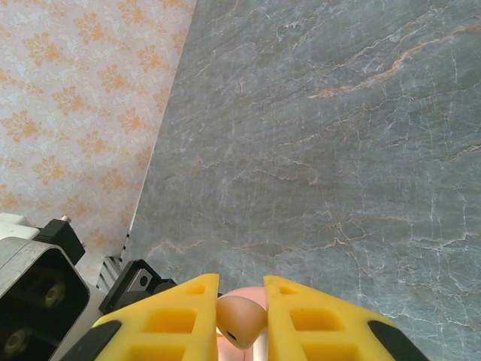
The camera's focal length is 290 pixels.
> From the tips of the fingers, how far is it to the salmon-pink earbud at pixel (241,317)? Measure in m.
0.009 m.
